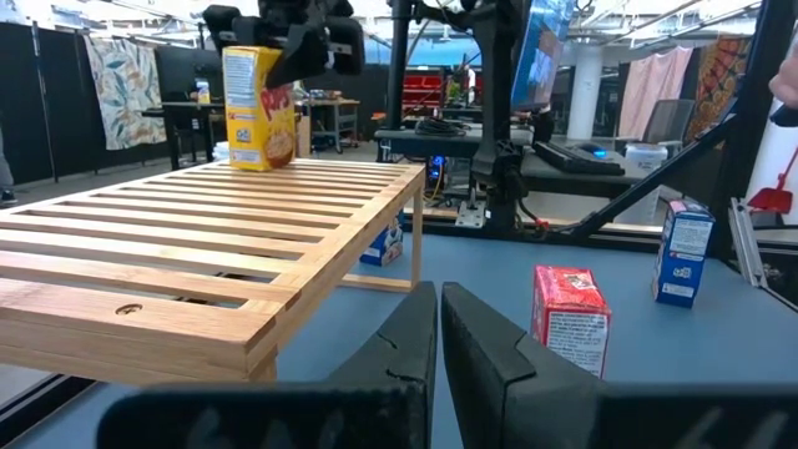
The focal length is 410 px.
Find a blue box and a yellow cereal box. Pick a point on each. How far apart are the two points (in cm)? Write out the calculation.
Blue box: pixel (688, 218), depth ≈ 48.8 cm
Yellow cereal box: pixel (258, 106), depth ≈ 41.3 cm
Offset across the image ≈ 51.0 cm
Depth offset = 48.8 − 41.3 = 7.5 cm
Total distance = √(offset across the image² + depth offset²) = √(51.0² + 7.5²) = 51.5 cm
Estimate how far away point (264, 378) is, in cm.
15.2
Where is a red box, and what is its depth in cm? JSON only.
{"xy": [569, 304], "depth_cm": 26.5}
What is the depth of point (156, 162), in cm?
559.0
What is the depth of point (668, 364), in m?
0.403
